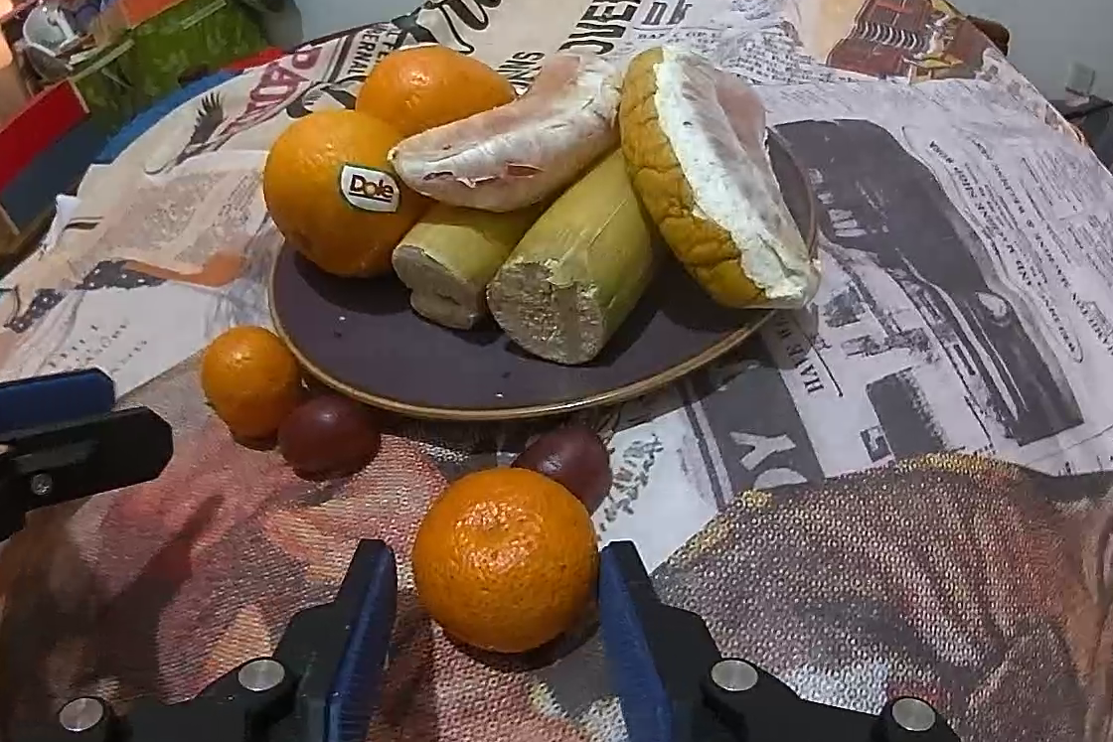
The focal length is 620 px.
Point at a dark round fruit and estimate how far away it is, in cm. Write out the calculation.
Location: (566, 454)
Endpoints: (537, 438), (611, 483)
Span in pixels = √((611 - 537)² + (483 - 438)²) = 87 px
True span ≈ 2.0 cm
Distance = focal length × true span / span in pixels = 620 × 2.0 / 87 = 14.3 cm
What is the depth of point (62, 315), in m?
0.251
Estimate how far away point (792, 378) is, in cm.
14.9
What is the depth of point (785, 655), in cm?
10.8
